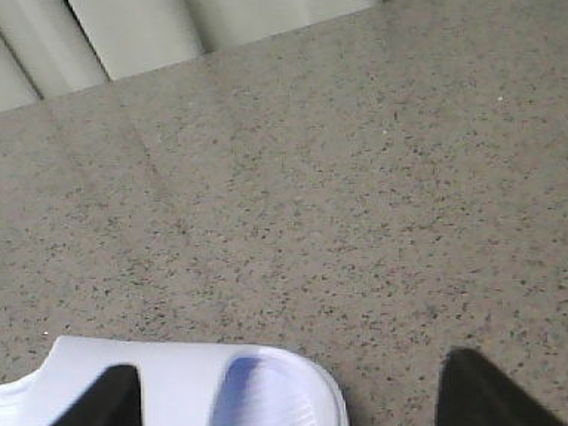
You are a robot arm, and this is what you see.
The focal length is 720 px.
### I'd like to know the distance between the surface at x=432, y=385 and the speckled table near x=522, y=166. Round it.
15 centimetres

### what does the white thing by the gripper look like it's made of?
Smooth plastic, by the look of it.

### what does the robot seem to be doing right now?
It looks to be reaching toward an item on the surface, but the exact task isn't clear from this frame.

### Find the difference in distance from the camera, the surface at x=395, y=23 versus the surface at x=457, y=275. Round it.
24 centimetres

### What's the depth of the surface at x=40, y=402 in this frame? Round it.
28 centimetres

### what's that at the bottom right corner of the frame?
It's a dark, blurry shape that looks like one of the gripper's fingers.

